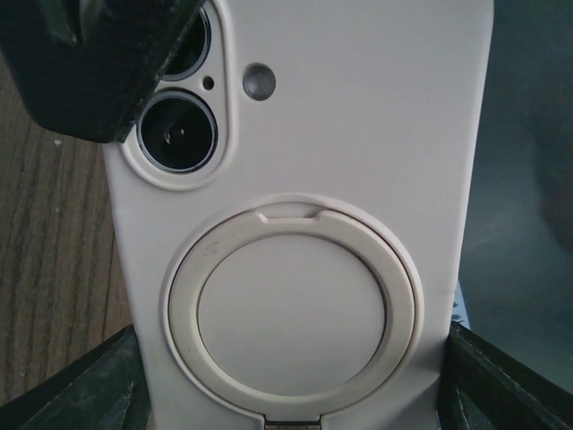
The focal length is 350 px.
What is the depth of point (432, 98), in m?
0.069
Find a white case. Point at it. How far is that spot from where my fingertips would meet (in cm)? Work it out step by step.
Where the fingertips would meet: pixel (292, 345), depth ≈ 9.5 cm
White case: pixel (331, 192), depth ≈ 7.4 cm
Ahead = object depth − fingertip depth = 7.4 − 9.5 = -2.1 cm
Right of the fingertips ≈ 0.8 cm
Down from the fingertips ≈ -4.0 cm
Distance = √(ahead² + right² + down²) = √((-2.1)² + 0.8² + (-4.0)²) = 4.6 cm
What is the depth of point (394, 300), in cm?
7.9
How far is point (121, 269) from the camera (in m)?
0.261
